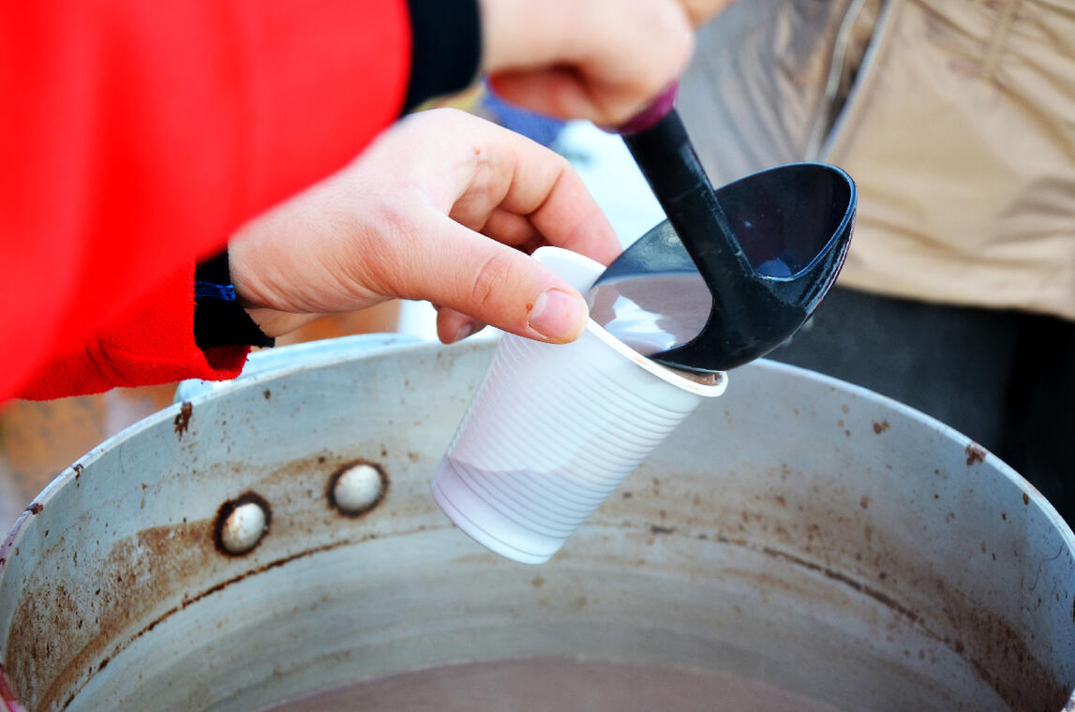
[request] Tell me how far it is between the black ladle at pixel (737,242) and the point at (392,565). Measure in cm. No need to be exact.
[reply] About 27 centimeters.
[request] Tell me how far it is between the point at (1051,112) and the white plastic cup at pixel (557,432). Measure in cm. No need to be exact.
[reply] About 40 centimeters.
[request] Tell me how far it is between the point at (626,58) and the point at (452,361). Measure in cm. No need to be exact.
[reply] About 27 centimeters.
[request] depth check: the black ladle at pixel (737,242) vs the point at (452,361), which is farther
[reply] The point at (452,361).
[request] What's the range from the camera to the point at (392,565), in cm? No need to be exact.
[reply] About 69 centimeters.
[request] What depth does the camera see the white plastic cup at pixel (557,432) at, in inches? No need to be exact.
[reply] About 21 inches.
